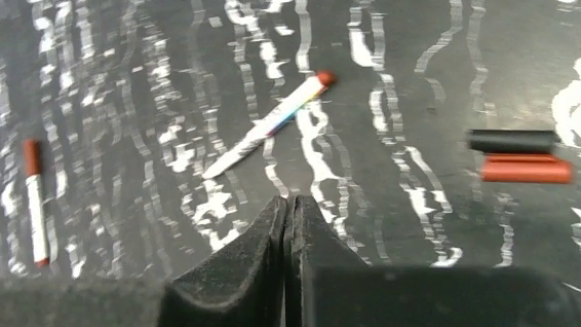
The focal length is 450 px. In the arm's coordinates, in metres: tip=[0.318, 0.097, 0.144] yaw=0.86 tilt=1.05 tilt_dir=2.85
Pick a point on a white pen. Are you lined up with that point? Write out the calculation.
White pen: at (319, 81)
Where the gripper would land if it went straight down: (425, 190)
Offset right in the image ~ -0.066 m
Offset up in the image ~ 0.069 m
Image right, in the arm's axes = (cos(yaw), sin(yaw)) = (cos(0.86), sin(0.86)) = (0.652, 0.758)
Image up, in the arm's axes = (-sin(yaw), cos(yaw)) = (-0.758, 0.652)
Move = offset right * image right + offset up * image up = -0.066 * (0.652, 0.758) + 0.069 * (-0.758, 0.652) = (-0.095, -0.005) m
New position = tip + move = (0.318, 0.097) + (-0.095, -0.005) = (0.223, 0.092) m
Distance to move = sqrt((-0.095)**2 + (-0.005)**2) = 0.095 m
Lined up (within 0.02 m)? 0.095 >= 0.02, so no
